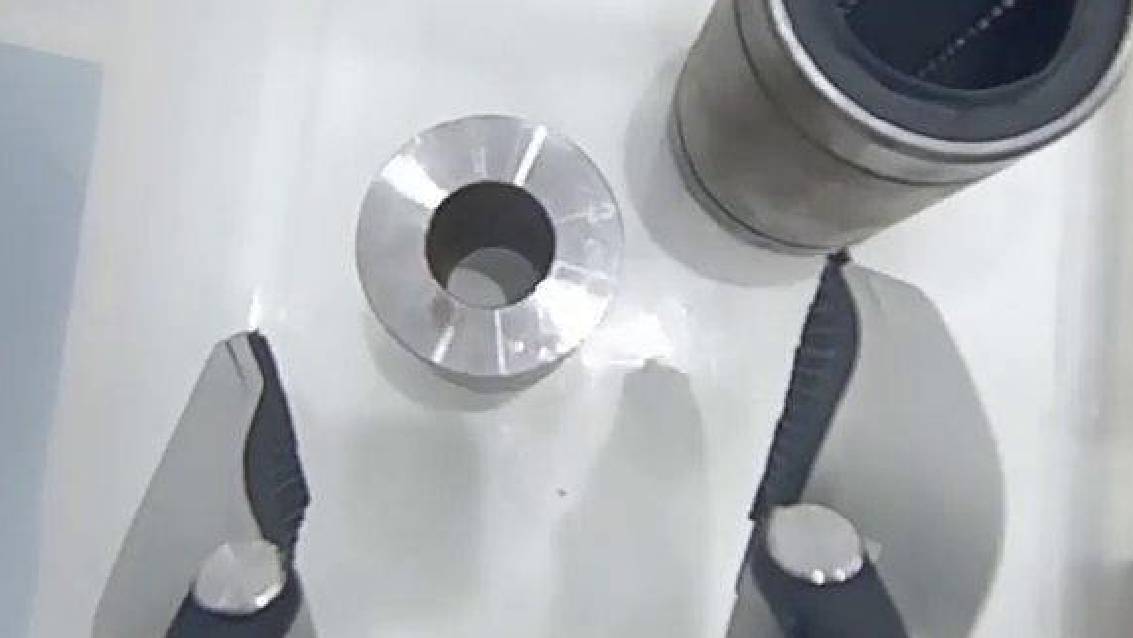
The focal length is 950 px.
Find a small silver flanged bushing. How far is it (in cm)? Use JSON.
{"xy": [492, 224], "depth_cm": 13.9}
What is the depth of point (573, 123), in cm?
18.7
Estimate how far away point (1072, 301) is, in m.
0.186
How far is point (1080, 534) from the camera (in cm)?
17.9
